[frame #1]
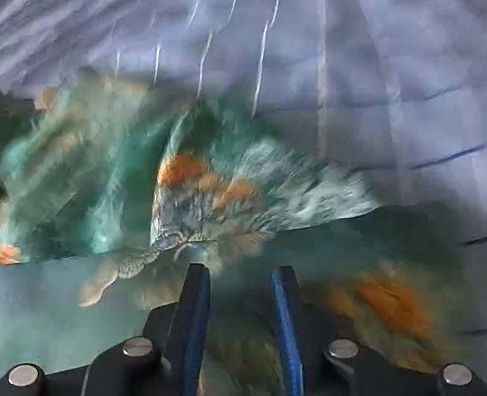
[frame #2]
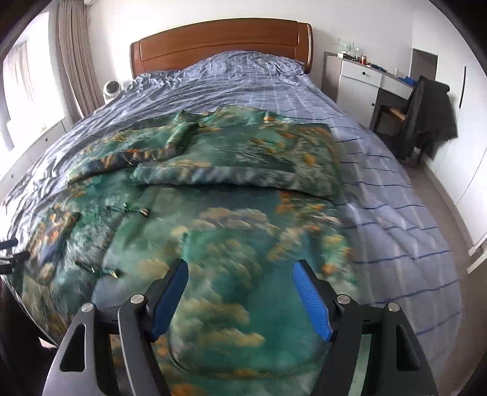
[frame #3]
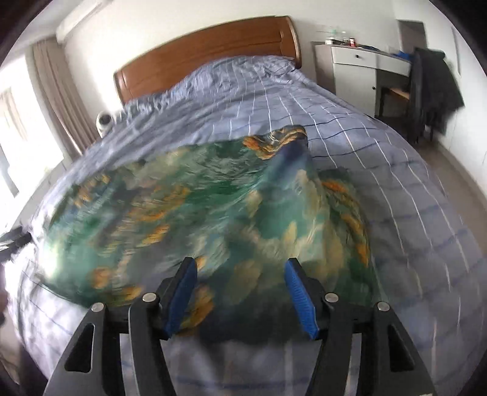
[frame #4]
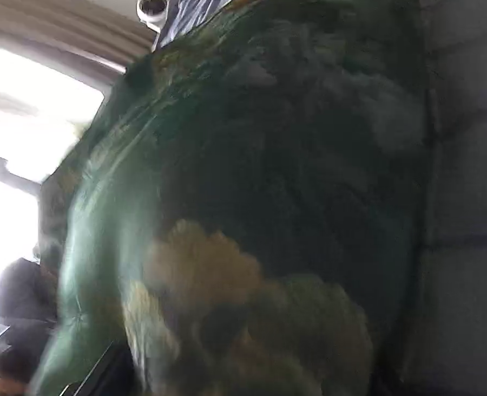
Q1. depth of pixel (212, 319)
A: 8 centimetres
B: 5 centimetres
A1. A

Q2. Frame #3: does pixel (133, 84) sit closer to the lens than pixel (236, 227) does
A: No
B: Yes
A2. A

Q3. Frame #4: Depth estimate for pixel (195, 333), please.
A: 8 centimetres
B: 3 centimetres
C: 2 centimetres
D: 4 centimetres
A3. A

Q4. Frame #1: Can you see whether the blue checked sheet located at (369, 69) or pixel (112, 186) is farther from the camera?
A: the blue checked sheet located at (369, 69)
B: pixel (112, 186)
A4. A

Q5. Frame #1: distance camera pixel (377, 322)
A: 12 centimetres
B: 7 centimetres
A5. A

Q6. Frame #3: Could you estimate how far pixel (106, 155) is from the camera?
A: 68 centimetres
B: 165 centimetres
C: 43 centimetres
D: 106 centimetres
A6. A

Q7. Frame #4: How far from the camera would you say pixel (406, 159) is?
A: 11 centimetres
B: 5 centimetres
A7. A

